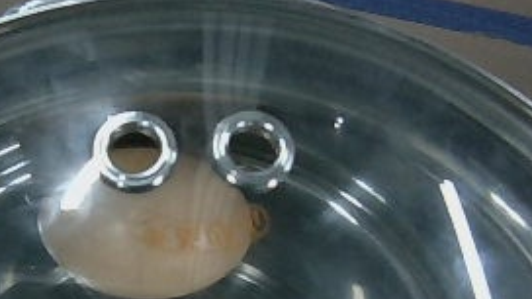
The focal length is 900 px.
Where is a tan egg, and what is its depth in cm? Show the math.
Pixel: (163, 243)
Endpoints: (42, 236), (253, 222)
Apparent size = √((253 - 42)² + (236 - 222)²) = 211 px
Real size ≈ 5.9 cm
Depth = focal length × real size / apparent size = 900 × 5.9 / 211 = 25.2 cm
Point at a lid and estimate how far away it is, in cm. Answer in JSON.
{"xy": [124, 223], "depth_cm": 25.1}
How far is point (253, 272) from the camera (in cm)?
26.8
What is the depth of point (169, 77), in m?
0.196
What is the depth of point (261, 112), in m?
0.203
